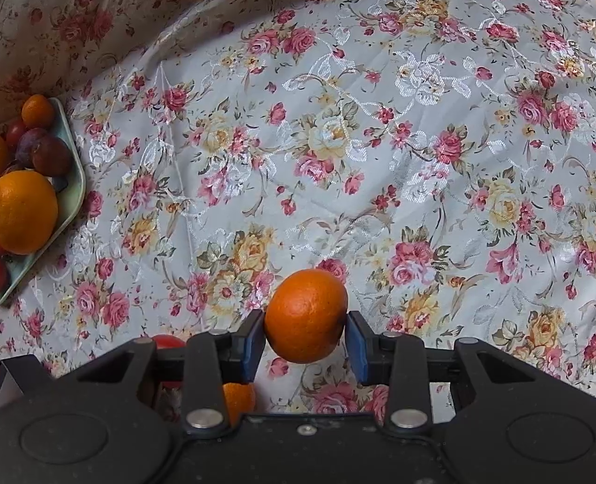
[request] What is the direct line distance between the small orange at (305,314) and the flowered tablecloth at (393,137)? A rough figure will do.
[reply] ~139 mm
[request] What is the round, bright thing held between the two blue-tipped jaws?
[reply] It is an orange citrus fruit.
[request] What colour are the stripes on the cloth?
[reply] It has no stripes; it's patterned with flowers
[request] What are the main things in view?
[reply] Fruit, a dish, a cloth and a black gripper
